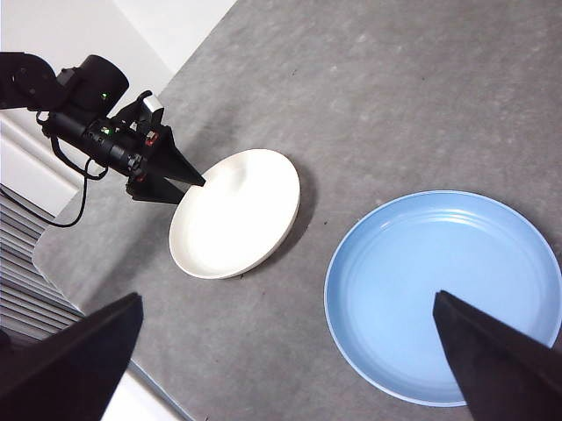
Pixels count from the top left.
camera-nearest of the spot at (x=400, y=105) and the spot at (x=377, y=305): the spot at (x=377, y=305)
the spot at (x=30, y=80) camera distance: 41.1 centimetres
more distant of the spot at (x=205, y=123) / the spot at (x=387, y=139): the spot at (x=205, y=123)
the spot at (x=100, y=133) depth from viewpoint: 45.1 centimetres
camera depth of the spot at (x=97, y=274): 61.2 centimetres
